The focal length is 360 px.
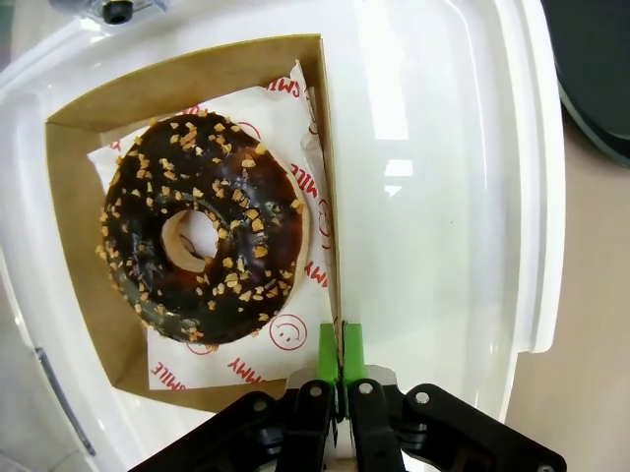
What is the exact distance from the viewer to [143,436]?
0.21 meters

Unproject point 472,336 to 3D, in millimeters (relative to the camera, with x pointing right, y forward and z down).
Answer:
(74, 153, 45)

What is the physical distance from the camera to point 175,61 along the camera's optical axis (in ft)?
0.37

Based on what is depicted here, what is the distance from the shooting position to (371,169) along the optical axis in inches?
5.53

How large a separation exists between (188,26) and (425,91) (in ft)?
0.35

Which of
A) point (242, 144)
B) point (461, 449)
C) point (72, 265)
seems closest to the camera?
point (461, 449)

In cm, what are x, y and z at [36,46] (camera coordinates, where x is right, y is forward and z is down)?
(-15.3, 13.0, -10.7)

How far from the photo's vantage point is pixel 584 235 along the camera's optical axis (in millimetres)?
136

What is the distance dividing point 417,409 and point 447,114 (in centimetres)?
10.9

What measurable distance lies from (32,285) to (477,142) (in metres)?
0.27

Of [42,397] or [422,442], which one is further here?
[42,397]

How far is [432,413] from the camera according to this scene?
0.09 meters

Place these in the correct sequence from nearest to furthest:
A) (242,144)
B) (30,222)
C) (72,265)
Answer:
(242,144) < (72,265) < (30,222)

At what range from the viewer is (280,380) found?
15.7 centimetres

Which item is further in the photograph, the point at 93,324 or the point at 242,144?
the point at 93,324

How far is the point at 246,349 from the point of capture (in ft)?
0.51

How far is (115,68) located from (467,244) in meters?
0.19

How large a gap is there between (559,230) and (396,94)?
84 mm

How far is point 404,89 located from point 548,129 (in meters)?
0.06

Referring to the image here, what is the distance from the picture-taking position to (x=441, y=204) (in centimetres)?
14.0

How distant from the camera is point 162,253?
0.427ft

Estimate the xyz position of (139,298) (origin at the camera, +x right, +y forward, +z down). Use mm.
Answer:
(-69, 128, 23)

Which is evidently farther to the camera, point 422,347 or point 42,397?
point 42,397
